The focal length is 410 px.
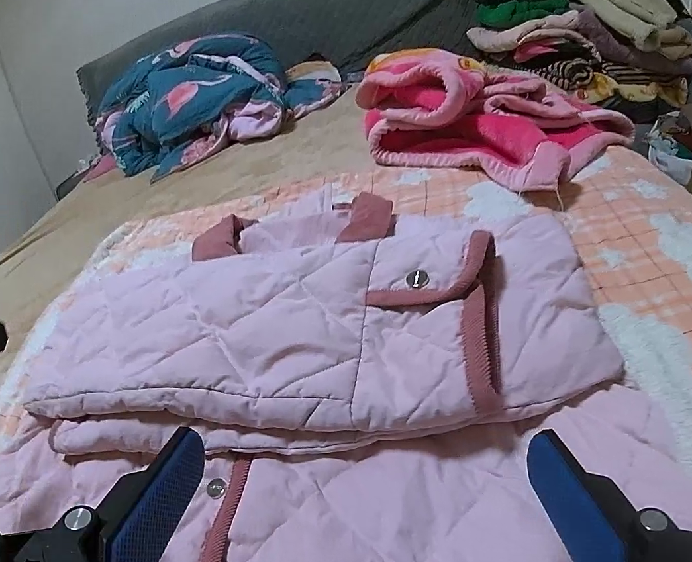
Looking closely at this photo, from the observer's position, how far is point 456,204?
1.679ft

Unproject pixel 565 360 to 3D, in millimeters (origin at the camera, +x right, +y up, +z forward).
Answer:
(127, -44, 208)

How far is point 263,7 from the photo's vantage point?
5.450ft

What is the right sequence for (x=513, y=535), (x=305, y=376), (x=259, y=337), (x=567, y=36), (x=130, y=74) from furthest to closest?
(x=130, y=74)
(x=567, y=36)
(x=259, y=337)
(x=305, y=376)
(x=513, y=535)

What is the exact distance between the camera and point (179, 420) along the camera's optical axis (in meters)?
0.239

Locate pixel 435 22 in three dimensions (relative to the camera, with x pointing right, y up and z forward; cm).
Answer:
(40.0, 124.4, 161.9)

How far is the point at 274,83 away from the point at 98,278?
3.087 feet

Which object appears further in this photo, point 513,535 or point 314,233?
point 314,233

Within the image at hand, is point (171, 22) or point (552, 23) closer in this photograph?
point (552, 23)

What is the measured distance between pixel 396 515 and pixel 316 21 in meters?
2.038

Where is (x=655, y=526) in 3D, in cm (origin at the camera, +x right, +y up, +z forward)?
(6.3, -4.8, 5.3)

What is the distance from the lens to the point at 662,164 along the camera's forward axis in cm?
103.9

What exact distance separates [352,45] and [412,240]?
5.895 ft

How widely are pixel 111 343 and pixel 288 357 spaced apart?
17.4cm

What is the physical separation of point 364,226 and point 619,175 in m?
0.396

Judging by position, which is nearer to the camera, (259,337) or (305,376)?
(305,376)

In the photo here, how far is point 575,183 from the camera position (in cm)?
48.6

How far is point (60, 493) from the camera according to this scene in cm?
22.7

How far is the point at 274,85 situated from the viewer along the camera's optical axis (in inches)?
48.01

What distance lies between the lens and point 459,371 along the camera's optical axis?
0.197 m

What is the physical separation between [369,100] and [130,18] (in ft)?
6.509

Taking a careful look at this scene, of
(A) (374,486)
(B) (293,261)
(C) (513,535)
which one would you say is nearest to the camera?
(C) (513,535)

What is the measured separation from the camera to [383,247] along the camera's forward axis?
11.61 inches
